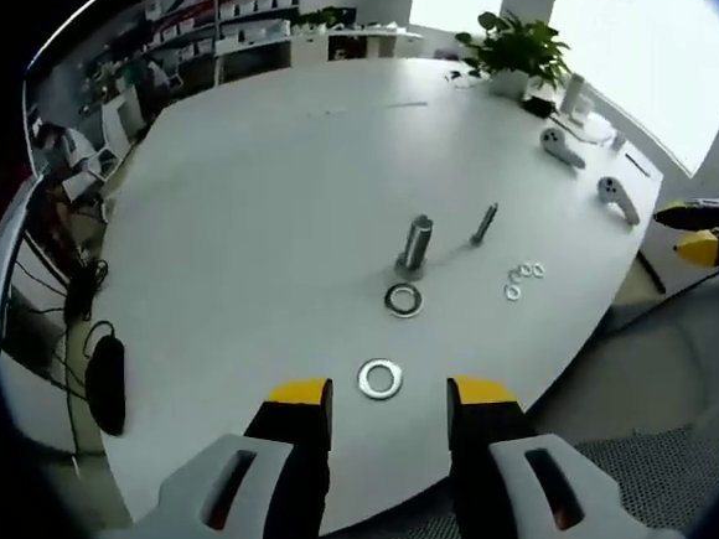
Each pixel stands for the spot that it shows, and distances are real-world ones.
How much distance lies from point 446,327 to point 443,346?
0.063ft

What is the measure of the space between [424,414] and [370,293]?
0.123m

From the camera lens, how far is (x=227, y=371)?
0.204 m

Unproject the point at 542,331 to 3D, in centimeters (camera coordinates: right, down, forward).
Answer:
(19.1, 6.7, 22.3)

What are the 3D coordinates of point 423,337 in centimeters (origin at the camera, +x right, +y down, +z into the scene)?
(5.6, 6.2, 22.5)

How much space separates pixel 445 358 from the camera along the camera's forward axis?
214mm

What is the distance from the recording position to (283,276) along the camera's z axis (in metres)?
0.260

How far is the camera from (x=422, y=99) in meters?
0.564

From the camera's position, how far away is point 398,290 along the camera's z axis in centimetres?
25.2

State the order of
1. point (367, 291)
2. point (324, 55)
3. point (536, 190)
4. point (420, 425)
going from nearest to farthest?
point (420, 425)
point (367, 291)
point (536, 190)
point (324, 55)

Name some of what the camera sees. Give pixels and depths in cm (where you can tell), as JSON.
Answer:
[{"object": "white table", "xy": [282, 172], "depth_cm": 36.0}, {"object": "thick stud", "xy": [415, 242], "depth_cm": 22.2}, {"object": "darker ring", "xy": [403, 299]}, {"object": "silver washer", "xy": [379, 378], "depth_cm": 20.5}, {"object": "thin bolt", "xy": [484, 224], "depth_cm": 25.9}]

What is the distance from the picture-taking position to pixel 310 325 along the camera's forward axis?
23.2cm

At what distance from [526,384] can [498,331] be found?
62 mm

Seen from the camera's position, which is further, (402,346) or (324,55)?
(324,55)

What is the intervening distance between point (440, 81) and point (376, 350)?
36.00 inches

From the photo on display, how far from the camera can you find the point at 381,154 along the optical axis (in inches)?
15.32

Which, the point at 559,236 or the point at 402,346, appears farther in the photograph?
the point at 559,236

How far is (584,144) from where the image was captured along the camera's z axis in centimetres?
55.7
